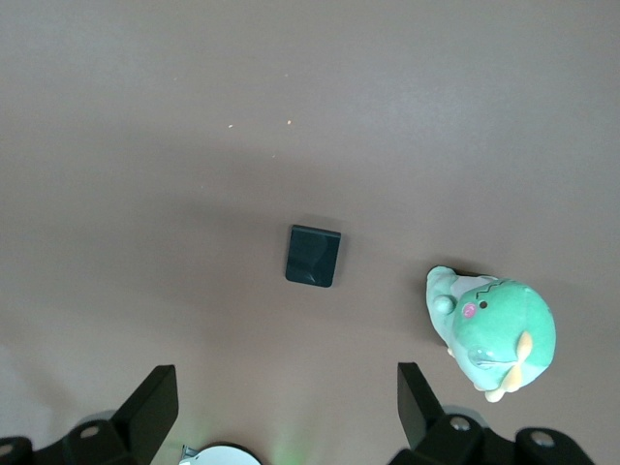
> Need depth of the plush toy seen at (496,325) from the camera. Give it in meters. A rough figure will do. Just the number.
0.38
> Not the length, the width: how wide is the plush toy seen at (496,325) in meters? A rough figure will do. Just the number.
0.11
